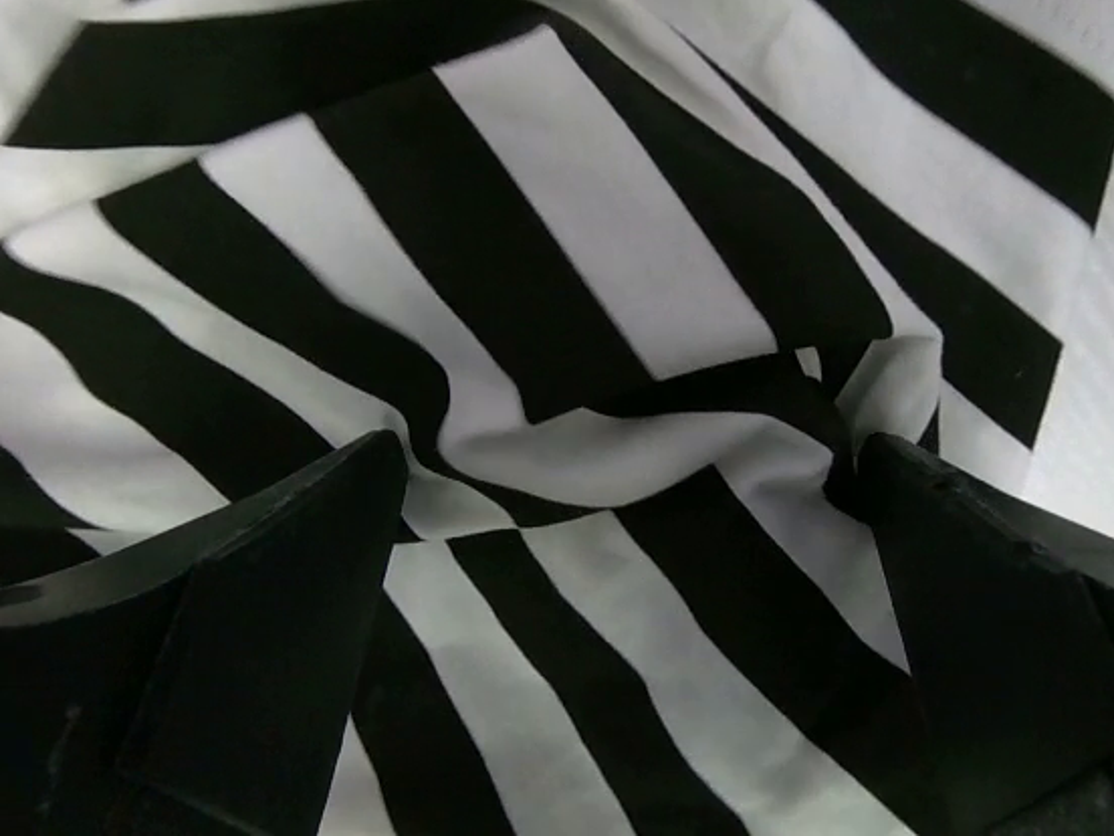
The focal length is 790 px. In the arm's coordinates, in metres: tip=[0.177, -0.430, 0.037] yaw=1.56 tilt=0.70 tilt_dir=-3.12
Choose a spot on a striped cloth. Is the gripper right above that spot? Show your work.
Striped cloth: at (634, 188)
Spot straight below the gripper: (638, 460)
Error right in the image ≈ -0.001 m
Error up in the image ≈ 0.049 m
Image right, in the arm's axes = (cos(yaw), sin(yaw)) = (cos(1.56), sin(1.56)) = (0.011, 1.000)
Image up, in the arm's axes = (-sin(yaw), cos(yaw)) = (-1.000, 0.011)
Move = error right × image right + error up × image up = -0.001 × (0.011, 1.000) + 0.049 × (-1.000, 0.011) = (-0.049, 0.000) m
Goal = tip + move = (0.177, -0.430) + (-0.049, 0.000) = (0.128, -0.430) m
Length of the move = √((-0.049)² + 0.000²) = 0.049 m
Lined up (within 0.02 m)? 0.049 ≥ 0.02, so no
